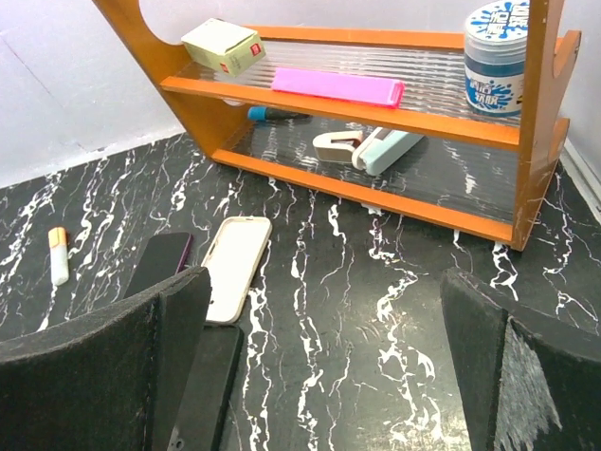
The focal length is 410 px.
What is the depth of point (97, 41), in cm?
64.7
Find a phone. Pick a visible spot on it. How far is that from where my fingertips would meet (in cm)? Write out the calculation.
Where the fingertips would meet: at (323, 276), depth ~ 14.9 cm
Phone: at (233, 255), depth ~ 54.0 cm
Ahead = object depth - fingertip depth = 54.0 - 14.9 = 39.1 cm
Right of the fingertips ~ -13.8 cm
Down from the fingertips ~ 2.0 cm
Straight-line distance = sqrt(ahead**2 + right**2 + down**2) = sqrt(39.1**2 + (-13.8)**2 + 2.0**2) = 41.5 cm
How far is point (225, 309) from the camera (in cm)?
49.3
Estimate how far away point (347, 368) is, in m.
0.41
